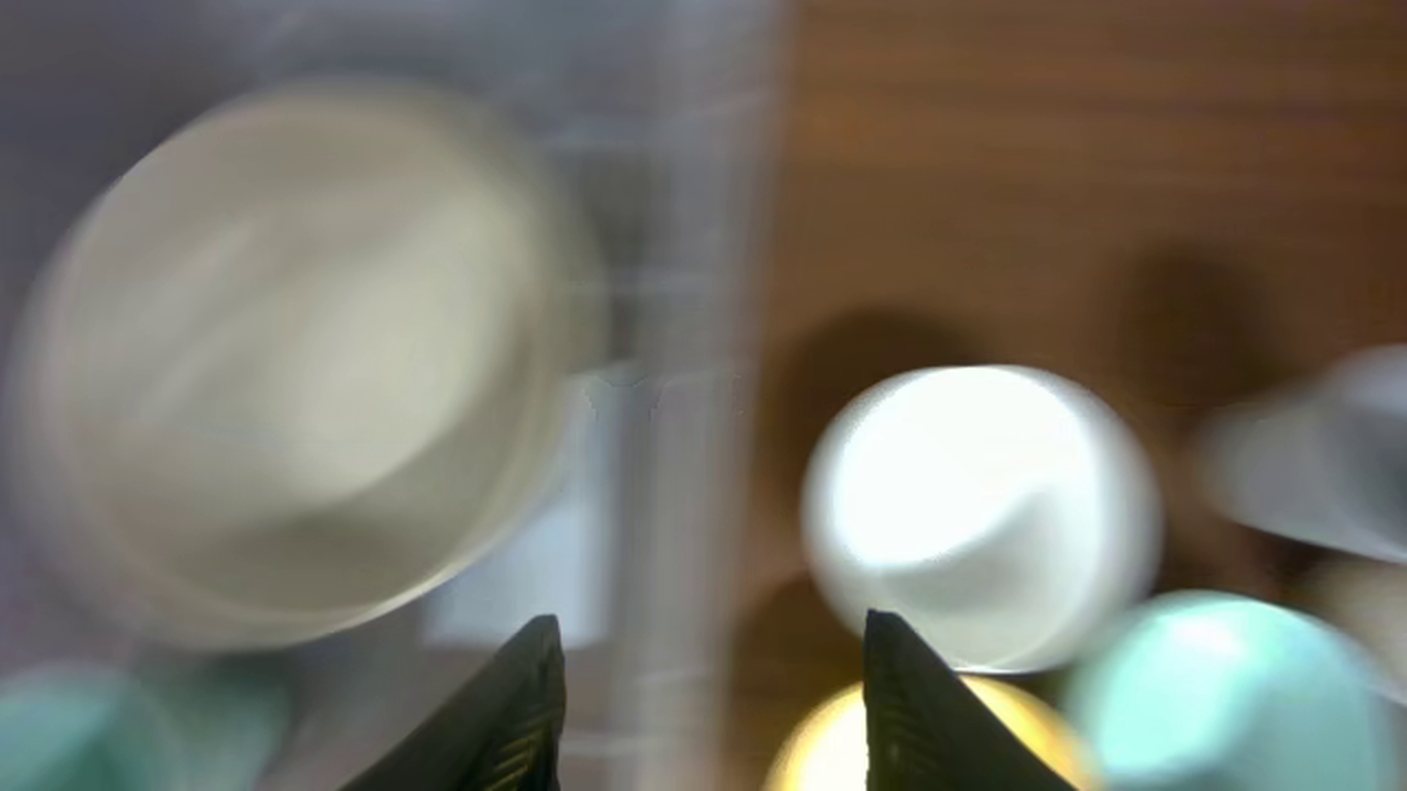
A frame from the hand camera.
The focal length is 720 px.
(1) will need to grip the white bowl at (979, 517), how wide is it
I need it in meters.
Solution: 0.164
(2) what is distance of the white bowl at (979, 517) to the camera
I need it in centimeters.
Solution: 32.5
